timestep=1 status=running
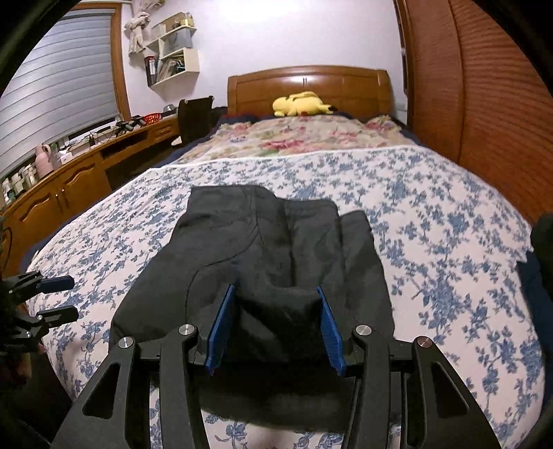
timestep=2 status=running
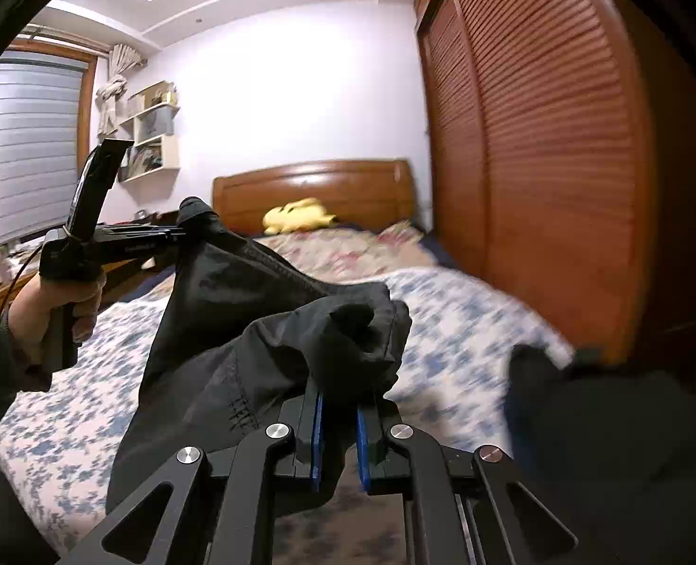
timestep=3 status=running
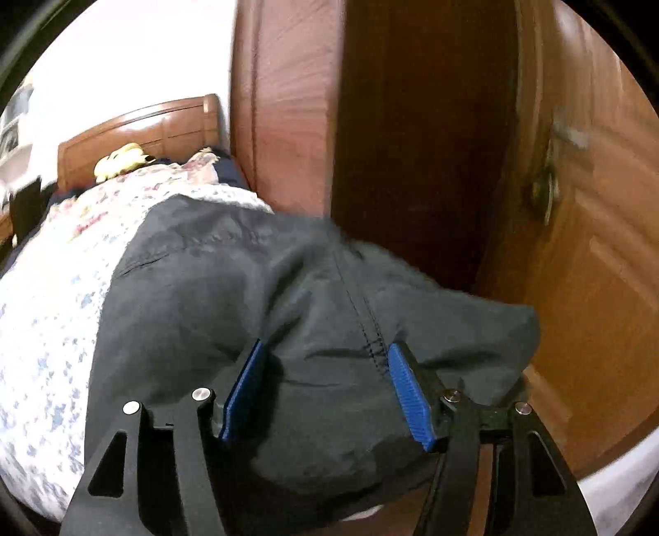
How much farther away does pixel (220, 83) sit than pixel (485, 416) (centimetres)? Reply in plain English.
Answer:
Pixel (220, 83) is farther by 147 cm.
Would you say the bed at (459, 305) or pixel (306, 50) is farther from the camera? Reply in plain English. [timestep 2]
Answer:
Pixel (306, 50).
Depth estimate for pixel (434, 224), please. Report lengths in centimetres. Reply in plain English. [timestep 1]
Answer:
It's roughly 34 cm from the lens.
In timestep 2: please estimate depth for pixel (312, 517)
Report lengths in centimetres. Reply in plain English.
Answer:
About 22 cm from the camera.
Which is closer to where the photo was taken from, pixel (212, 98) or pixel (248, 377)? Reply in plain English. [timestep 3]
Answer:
Pixel (248, 377) is nearer.
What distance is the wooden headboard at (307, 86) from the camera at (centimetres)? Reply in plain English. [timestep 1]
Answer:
Estimated at 164 cm.
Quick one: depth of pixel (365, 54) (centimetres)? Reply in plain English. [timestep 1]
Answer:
136 cm, roughly.
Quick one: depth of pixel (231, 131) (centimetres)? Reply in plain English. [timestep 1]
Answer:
Looks like 156 cm.
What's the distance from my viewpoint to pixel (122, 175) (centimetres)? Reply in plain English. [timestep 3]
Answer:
About 129 cm.
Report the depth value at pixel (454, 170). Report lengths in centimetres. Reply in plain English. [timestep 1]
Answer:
Looks like 50 cm.
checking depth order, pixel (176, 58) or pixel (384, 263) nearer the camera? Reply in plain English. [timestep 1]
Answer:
Pixel (384, 263) is the nearer one.
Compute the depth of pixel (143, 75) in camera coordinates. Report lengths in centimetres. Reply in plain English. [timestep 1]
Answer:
The camera is 154 cm from pixel (143, 75).
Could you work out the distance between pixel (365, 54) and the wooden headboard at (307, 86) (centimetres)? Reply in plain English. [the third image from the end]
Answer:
Close to 65 cm.
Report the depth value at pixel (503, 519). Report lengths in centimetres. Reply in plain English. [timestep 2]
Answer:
Somewhere near 4 cm.
